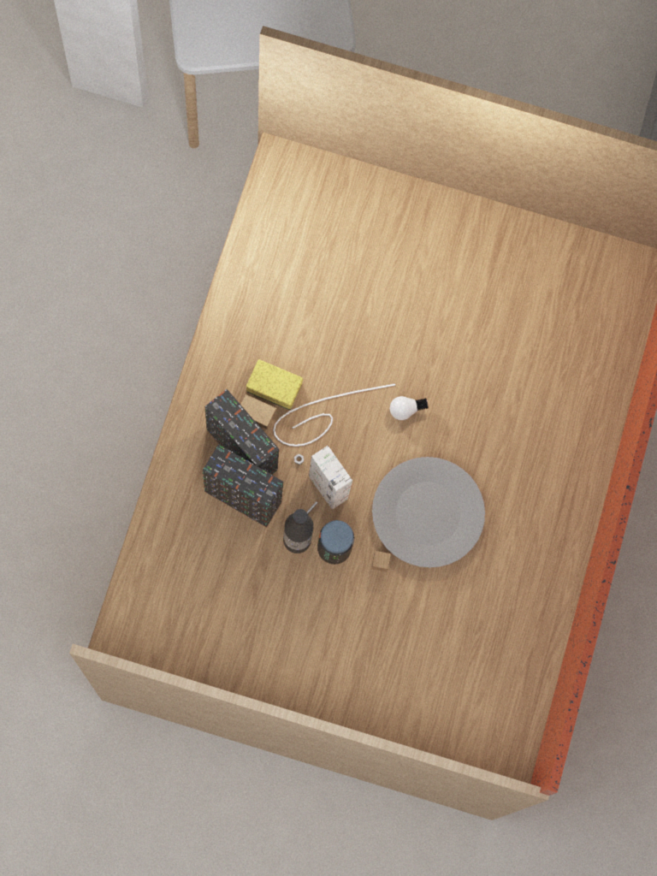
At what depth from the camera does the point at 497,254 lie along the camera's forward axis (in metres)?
3.915

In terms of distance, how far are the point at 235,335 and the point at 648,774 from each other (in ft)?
4.934

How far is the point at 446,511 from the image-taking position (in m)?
3.751

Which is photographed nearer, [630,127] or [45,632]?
[45,632]

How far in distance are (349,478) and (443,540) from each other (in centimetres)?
28.5

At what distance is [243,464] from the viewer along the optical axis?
3561 millimetres

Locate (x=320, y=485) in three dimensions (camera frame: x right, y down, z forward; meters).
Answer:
(-0.017, 0.101, 3.701)

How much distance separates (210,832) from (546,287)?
4.997 ft

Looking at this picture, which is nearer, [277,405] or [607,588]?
[607,588]

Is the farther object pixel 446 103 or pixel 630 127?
pixel 630 127

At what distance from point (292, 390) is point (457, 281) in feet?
1.500

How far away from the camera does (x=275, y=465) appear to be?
12.167 feet

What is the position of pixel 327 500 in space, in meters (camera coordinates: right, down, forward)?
(-0.003, 0.135, 3.735)

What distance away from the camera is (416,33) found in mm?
4766

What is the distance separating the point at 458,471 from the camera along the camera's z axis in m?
3.761

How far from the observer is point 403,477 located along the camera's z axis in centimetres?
375.8

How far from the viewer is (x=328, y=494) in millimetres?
3679
